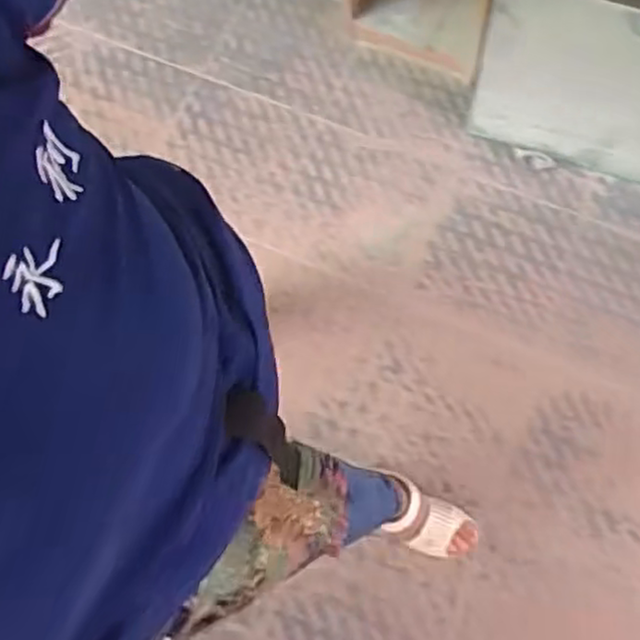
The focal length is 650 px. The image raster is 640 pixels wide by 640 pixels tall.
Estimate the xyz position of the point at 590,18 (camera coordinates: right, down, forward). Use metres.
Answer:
(0.424, -0.469, 0.888)

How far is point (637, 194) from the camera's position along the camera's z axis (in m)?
1.31

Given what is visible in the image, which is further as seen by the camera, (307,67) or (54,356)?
(307,67)

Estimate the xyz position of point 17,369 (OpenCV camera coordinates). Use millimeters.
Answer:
(-94, 11, 240)

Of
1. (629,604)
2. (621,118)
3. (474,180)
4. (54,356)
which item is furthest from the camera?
(474,180)

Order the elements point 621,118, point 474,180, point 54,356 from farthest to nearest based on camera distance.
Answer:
point 474,180 > point 621,118 > point 54,356

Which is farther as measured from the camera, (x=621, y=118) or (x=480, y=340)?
(x=480, y=340)

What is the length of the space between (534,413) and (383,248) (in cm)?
44.3

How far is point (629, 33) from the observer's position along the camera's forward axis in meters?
0.89

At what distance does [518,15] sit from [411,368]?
0.72 metres

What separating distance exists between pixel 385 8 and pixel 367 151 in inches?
12.89

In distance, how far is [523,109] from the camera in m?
1.21

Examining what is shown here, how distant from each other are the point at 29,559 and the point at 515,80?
1111 mm

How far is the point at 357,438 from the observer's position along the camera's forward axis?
135.0 centimetres

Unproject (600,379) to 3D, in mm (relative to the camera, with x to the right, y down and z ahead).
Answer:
(567, 111, 1294)

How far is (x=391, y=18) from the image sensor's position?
132.2 centimetres

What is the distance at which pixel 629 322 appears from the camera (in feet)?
4.24

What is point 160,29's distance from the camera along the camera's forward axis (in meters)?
1.56

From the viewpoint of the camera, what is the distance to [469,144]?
54.59 inches

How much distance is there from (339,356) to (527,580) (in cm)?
52.2

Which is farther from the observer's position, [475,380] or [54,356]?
[475,380]

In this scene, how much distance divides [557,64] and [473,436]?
28.66 inches

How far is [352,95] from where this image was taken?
56.37 inches
